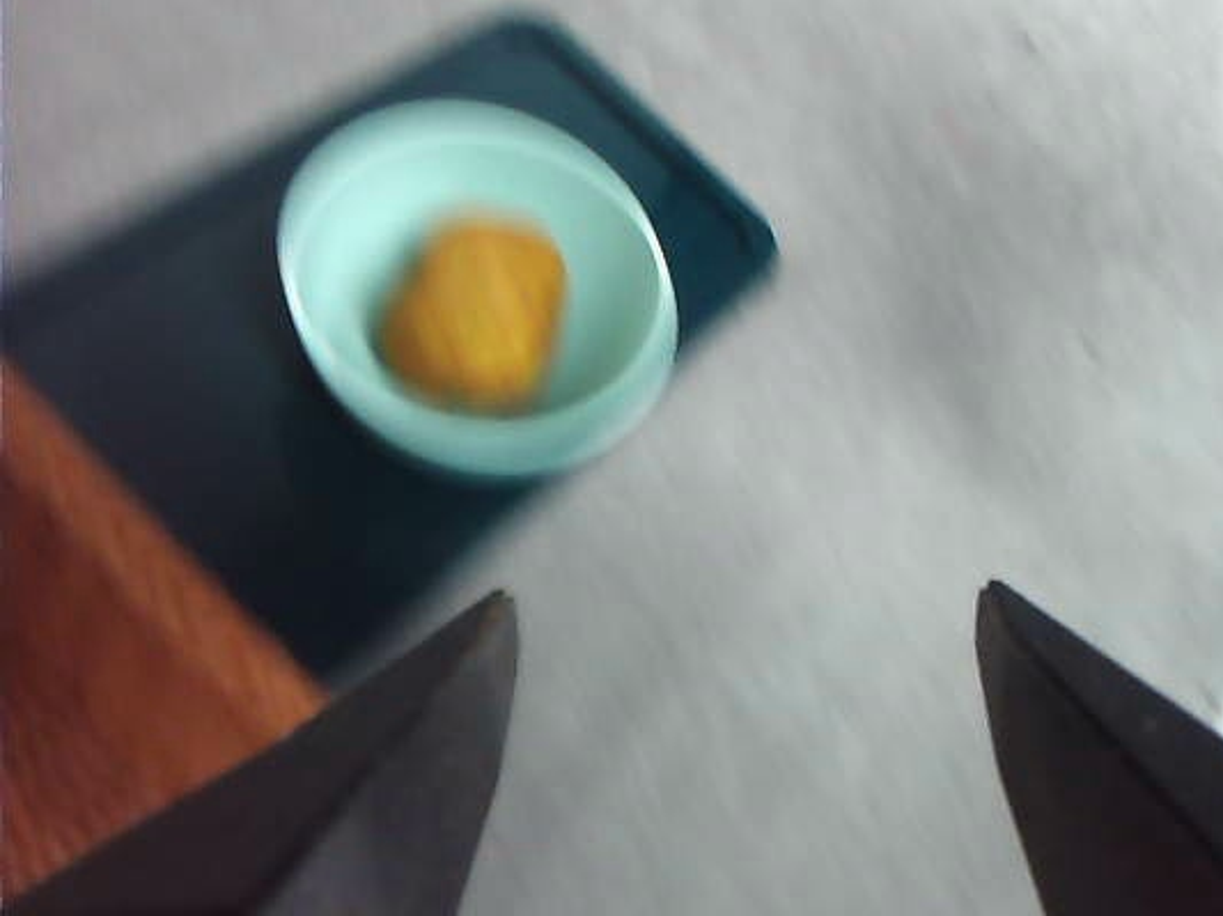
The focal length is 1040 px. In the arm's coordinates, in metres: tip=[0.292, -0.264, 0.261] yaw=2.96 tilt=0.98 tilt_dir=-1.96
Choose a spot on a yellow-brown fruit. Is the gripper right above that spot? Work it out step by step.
Yellow-brown fruit: pixel (473, 313)
Spot straight below the gripper: (523, 888)
Gap right in the image ≈ -0.042 m
Gap up in the image ≈ 0.163 m
Image right, in the arm's axes = (cos(yaw), sin(yaw)) = (cos(2.96), sin(2.96)) = (-0.984, 0.181)
Image up, in the arm's axes = (-sin(yaw), cos(yaw)) = (-0.181, -0.984)
Move = gap right · image right + gap up · image up = -0.042 · (-0.984, 0.181) + 0.163 · (-0.181, -0.984) = (0.012, -0.168) m
New position = tip + move = (0.292, -0.264) + (0.012, -0.168) = (0.304, -0.432) m
Distance to move = √(0.012² + (-0.168)²) = 0.168 m
Lined up (within 0.02 m)? 0.168 ≥ 0.02, so no
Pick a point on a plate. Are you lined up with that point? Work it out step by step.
Plate: pixel (138, 340)
Spot straight below the gripper: (523, 888)
Gap right in the image ≈ -0.144 m
Gap up in the image ≈ 0.152 m
Image right, in the arm's axes = (cos(yaw), sin(yaw)) = (cos(2.96), sin(2.96)) = (-0.984, 0.181)
Image up, in the arm's axes = (-sin(yaw), cos(yaw)) = (-0.181, -0.984)
Move = gap right · image right + gap up · image up = -0.144 · (-0.984, 0.181) + 0.152 · (-0.181, -0.984) = (0.114, -0.176) m
New position = tip + move = (0.292, -0.264) + (0.114, -0.176) = (0.406, -0.440) m
Distance to move = √(0.114² + (-0.176)²) = 0.210 m
Lined up (within 0.02 m)? 0.210 ≥ 0.02, so no
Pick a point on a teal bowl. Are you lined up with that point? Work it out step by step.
Teal bowl: pixel (347, 203)
Spot straight below the gripper: (523, 888)
Gap right in the image ≈ -0.089 m
Gap up in the image ≈ 0.198 m
Image right, in the arm's axes = (cos(yaw), sin(yaw)) = (cos(2.96), sin(2.96)) = (-0.984, 0.181)
Image up, in the arm's axes = (-sin(yaw), cos(yaw)) = (-0.181, -0.984)
Move = gap right · image right + gap up · image up = -0.089 · (-0.984, 0.181) + 0.198 · (-0.181, -0.984) = (0.052, -0.211) m
New position = tip + move = (0.292, -0.264) + (0.052, -0.211) = (0.344, -0.475) m
Distance to move = √(0.052² + (-0.211)²) = 0.217 m
Lined up (within 0.02 m)? 0.217 ≥ 0.02, so no
